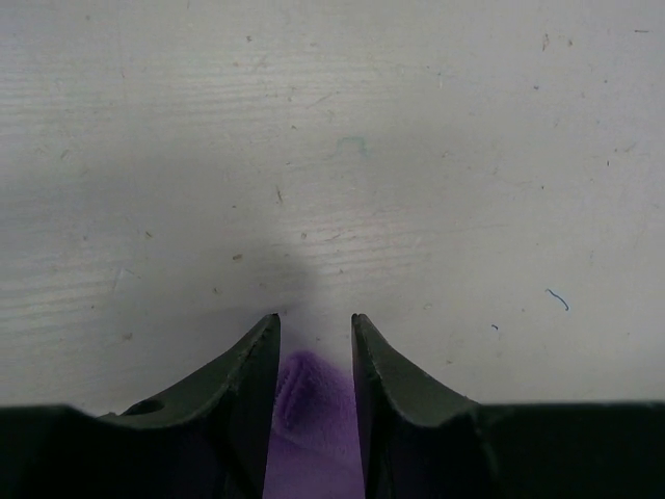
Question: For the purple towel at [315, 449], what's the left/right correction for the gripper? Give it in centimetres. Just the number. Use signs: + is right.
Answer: -0.3

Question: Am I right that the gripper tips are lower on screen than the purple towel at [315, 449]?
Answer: no

